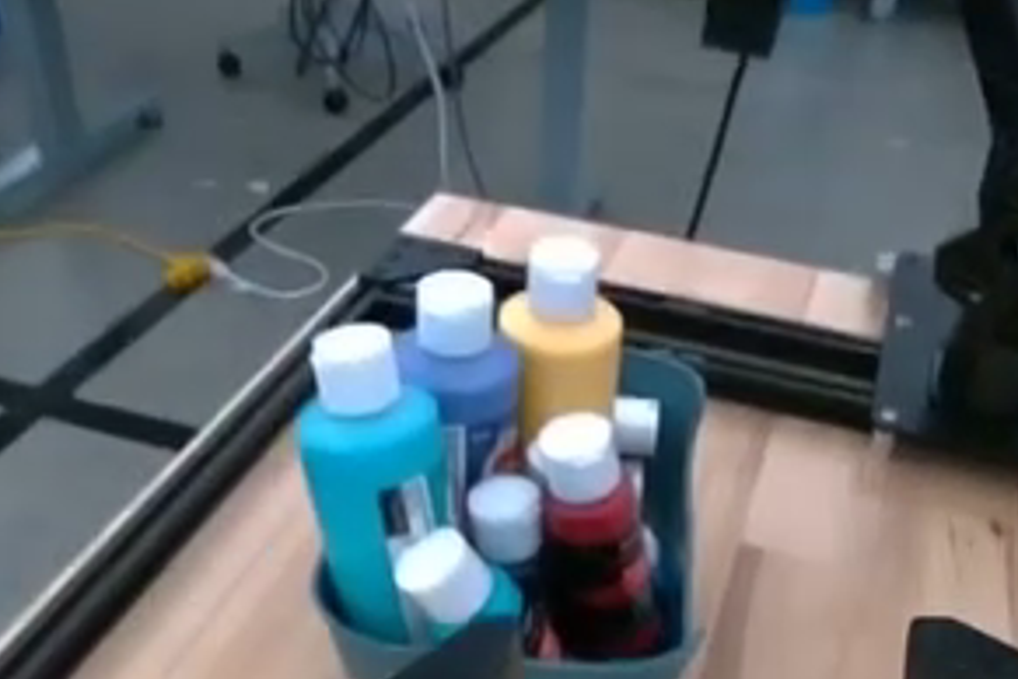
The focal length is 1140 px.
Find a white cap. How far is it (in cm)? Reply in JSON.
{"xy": [355, 365], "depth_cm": 37.3}
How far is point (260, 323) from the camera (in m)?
2.263
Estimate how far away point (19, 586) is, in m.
1.641
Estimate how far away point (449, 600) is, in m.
0.379
